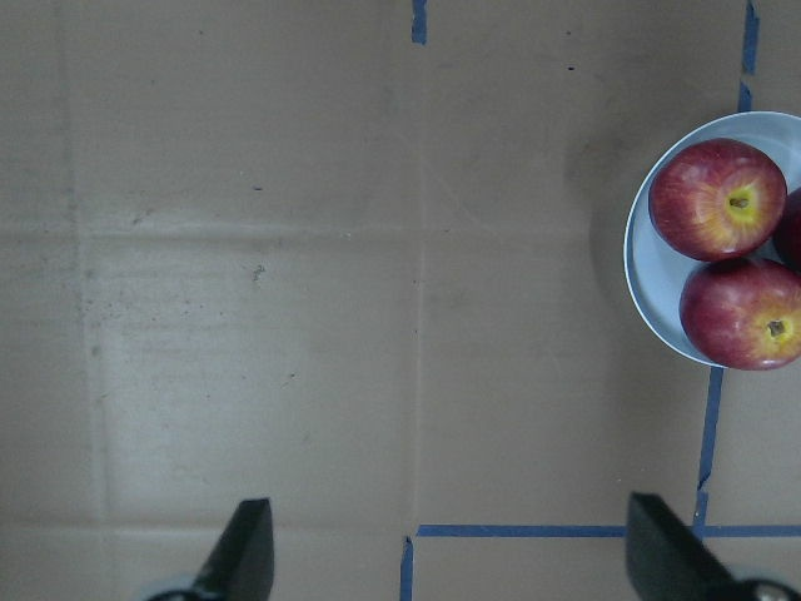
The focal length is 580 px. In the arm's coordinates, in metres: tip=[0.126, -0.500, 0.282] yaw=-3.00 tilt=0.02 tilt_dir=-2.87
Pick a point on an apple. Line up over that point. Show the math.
Apple: pixel (719, 194)
Spot straight below the gripper: (414, 341)
Offset right in the image: about 0.186 m
Offset up in the image: about 0.101 m
Image right, in the arm's axes = (cos(yaw), sin(yaw)) = (cos(-3.00), sin(-3.00)) = (-0.990, -0.141)
Image up, in the arm's axes = (-sin(yaw), cos(yaw)) = (0.141, -0.990)
Move = offset right * image right + offset up * image up = 0.186 * (-0.990, -0.141) + 0.101 * (0.141, -0.990) = (-0.170, -0.126) m
Target = tip + move = (0.126, -0.500) + (-0.170, -0.126) = (-0.044, -0.626) m
Distance to move = sqrt((-0.170)^2 + (-0.126)^2) = 0.212 m
Already lined up (within 0.02 m)? 0.212 >= 0.02, so no
